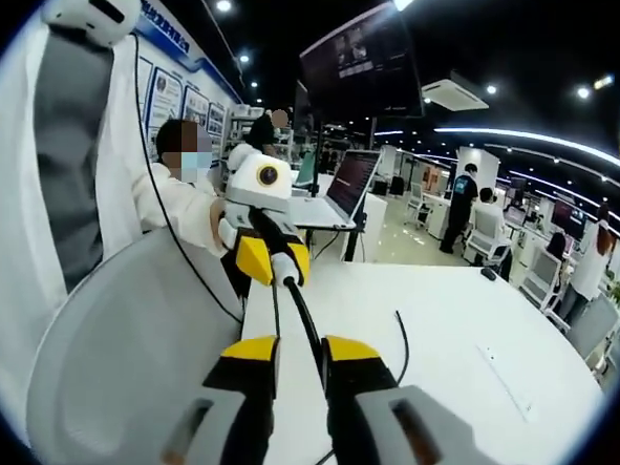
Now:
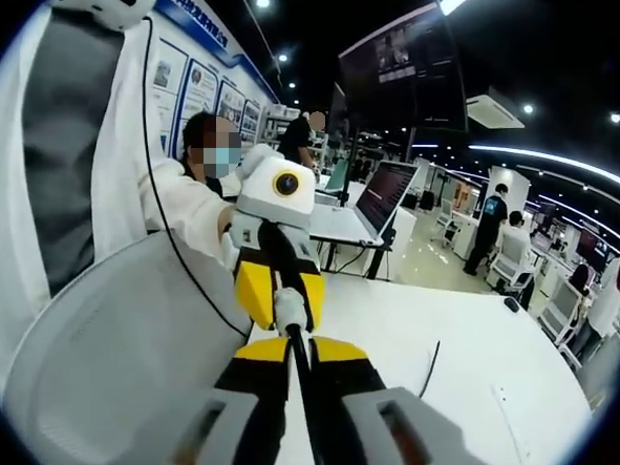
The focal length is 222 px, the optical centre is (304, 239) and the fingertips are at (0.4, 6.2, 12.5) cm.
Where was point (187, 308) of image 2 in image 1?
[186, 299]
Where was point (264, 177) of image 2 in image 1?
[249, 171]
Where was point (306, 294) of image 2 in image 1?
[295, 258]
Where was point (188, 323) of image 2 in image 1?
[189, 312]
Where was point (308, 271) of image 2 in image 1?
[294, 241]
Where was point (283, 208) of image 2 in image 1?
[267, 195]
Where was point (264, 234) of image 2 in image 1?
[253, 217]
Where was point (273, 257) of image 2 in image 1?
[264, 234]
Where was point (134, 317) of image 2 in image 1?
[143, 310]
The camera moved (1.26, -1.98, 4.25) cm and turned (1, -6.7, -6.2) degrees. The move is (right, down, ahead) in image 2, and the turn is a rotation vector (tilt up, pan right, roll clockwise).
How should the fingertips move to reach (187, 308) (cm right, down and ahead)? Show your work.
Match in image 1: (186, 299)
Lens distortion: large, but it mostly cancels out here
With the camera's turn undone = (186, 299) rotated by (-1, 6.7, 6.2) degrees = (211, 289)
Parallax in x = 211 - 187 = 24 px
Pixels from centre = 211 - 304 = -93 px
Depth = (focal length * move right - pixels from centre * move ahead) / parallax = (222 * 1.26 - (-93) * 4.25) / 24 = (279.72 - (-395.25)) / 24 = 674.97 / 24 = 28.1 cm
Right of the camera ~ -17.1 cm
Down from the camera ~ 10.1 cm
Offset = (right, down, depth) - fingertips = (-17.1, 10.1, 28.1) - (0.4, 6.2, 12.5) = (-17.5, 3.9, 15.6) cm
Would the fingertips close on that exact spot? no
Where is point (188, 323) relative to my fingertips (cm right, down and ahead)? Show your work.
Match in image 1: (189, 312)
Lens distortion: large, but it mostly cancels out here
With the camera's turn undone = (189, 312) rotated by (-1, 6.7, 6.2) degrees = (213, 301)
Parallax in x = 213 - 188 = 25 px
Pixels from centre = 213 - 304 = -91 px
Depth = (focal length * move right - pixels from centre * move ahead) / parallax = (222 * 1.26 - (-91) * 4.25) / 25 = (279.72 - (-386.75)) / 25 = 666.47 / 25 = 26.7 cm
Right of the camera ~ -16.4 cm
Down from the camera ~ 12.0 cm
Offset = (right, down, depth) - fingertips = (-16.4, 12.0, 26.7) - (0.4, 6.2, 12.5) = (-16.8, 5.8, 14.2) cm
Would the fingertips close on that exact spot? no
